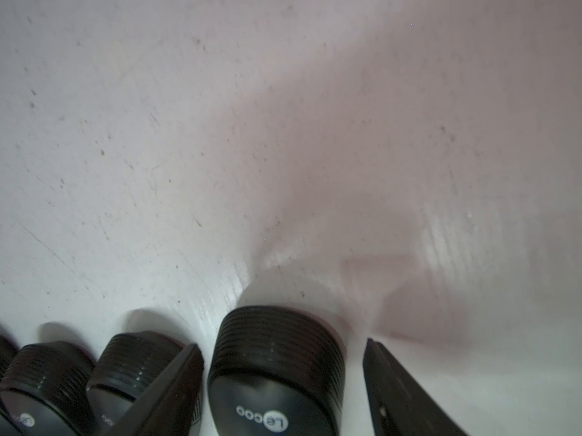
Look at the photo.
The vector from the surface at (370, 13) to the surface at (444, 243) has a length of eight centimetres.
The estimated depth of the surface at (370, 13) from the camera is eight centimetres.
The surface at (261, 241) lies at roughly eleven centimetres from the camera.
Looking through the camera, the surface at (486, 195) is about eight centimetres away.
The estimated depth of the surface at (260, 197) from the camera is ten centimetres.
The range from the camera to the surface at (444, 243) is nine centimetres.
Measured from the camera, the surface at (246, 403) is ten centimetres away.
